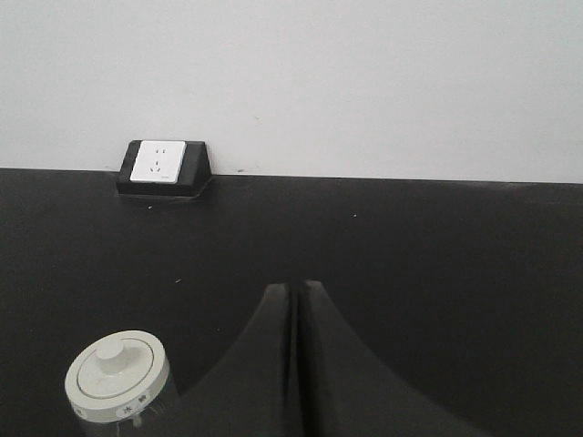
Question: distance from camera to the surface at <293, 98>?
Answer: Around 77.4 centimetres.

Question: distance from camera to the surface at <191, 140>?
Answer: Around 85.3 centimetres.

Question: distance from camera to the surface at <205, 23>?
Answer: Around 73.1 centimetres.

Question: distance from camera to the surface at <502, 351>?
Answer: Around 47.3 centimetres.

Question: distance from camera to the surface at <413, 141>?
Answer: Around 77.9 centimetres.

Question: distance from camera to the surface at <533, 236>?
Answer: Around 64.6 centimetres.

